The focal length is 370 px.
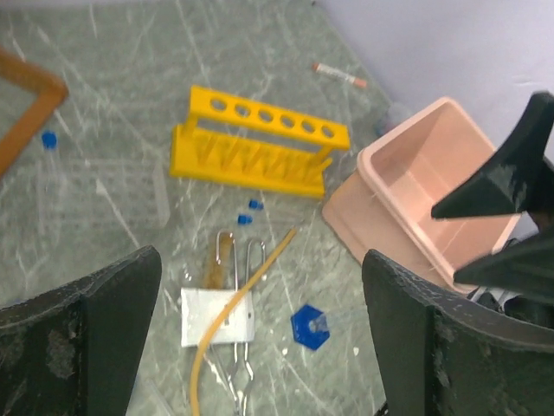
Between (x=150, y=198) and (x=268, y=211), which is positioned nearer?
(x=150, y=198)

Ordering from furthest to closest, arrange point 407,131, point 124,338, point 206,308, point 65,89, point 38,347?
point 407,131
point 65,89
point 206,308
point 124,338
point 38,347

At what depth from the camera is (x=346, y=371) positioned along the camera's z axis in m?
0.48

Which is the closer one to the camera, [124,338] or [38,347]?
[38,347]

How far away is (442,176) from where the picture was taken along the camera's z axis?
67.2 cm

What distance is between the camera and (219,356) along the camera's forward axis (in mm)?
420

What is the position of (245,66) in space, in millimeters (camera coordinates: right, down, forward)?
(-55, -245, 647)

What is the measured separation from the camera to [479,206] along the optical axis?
1.014 ft

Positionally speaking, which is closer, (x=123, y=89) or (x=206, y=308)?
(x=206, y=308)

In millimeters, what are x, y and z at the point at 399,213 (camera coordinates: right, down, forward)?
(143, 7, 436)

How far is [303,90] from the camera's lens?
688 mm

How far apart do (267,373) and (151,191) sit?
0.26m

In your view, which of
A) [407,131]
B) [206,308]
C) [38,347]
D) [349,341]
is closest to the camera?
[38,347]

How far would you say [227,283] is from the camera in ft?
1.51

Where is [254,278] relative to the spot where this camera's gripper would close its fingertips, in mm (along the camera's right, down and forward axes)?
(-21, 69, 312)

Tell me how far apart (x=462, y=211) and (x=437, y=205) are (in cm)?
2.1

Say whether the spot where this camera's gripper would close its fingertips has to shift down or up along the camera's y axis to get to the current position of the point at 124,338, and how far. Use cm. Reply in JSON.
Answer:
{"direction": "down", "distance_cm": 2.1}

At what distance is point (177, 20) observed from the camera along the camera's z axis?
0.62 meters

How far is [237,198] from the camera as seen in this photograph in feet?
1.72

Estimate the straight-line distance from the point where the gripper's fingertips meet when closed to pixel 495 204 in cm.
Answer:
24.5

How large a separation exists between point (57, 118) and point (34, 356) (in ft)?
1.54

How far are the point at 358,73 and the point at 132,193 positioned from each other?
55.5cm

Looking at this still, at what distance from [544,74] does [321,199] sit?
1.450 ft

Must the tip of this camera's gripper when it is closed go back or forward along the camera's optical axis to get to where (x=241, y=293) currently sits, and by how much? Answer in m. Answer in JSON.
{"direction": "forward", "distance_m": 0.288}

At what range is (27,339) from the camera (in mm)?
69

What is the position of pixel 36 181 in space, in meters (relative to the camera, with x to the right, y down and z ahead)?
(-0.270, -0.030, 0.415)

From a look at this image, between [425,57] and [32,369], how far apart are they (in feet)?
2.77
